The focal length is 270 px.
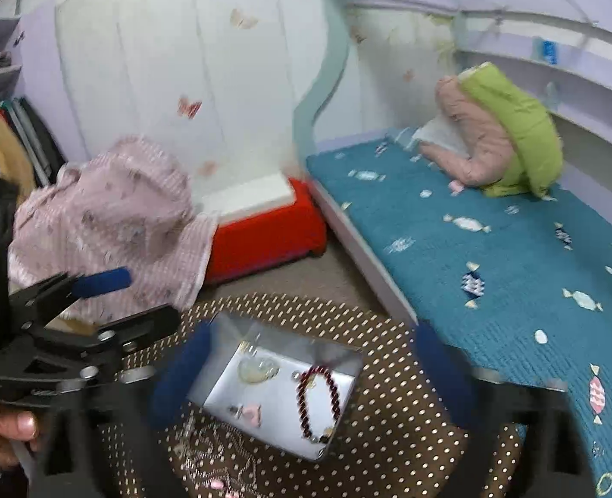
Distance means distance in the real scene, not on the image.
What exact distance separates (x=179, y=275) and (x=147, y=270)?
0.600ft

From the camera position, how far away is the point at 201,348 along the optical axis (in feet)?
0.330

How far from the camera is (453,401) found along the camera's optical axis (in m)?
0.073

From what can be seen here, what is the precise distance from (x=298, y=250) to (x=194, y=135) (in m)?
0.804

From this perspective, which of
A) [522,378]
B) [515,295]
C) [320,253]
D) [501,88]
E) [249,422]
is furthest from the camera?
[320,253]

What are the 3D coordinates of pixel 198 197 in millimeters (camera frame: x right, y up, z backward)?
(-599, 282, -1374)

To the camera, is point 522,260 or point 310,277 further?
point 310,277

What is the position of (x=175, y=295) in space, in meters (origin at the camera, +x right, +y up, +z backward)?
(-0.501, -0.179, -0.925)

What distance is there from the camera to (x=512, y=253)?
2.166 feet

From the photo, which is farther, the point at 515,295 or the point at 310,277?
the point at 310,277

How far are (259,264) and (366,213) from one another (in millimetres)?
619

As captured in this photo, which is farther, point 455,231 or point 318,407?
point 455,231

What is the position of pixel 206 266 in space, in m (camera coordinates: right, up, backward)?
(-0.437, -0.075, -1.114)

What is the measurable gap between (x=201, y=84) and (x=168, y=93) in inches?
6.76

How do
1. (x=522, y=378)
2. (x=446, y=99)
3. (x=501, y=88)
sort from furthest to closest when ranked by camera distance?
1. (x=446, y=99)
2. (x=501, y=88)
3. (x=522, y=378)

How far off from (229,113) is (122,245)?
82.5 centimetres

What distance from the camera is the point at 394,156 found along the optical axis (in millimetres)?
1275

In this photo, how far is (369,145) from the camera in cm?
141.2

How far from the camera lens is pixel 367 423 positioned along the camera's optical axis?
199 millimetres

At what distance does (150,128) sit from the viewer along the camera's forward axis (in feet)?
3.528

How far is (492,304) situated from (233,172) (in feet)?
4.306

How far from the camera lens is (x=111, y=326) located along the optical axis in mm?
99

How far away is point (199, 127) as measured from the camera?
116.5 cm
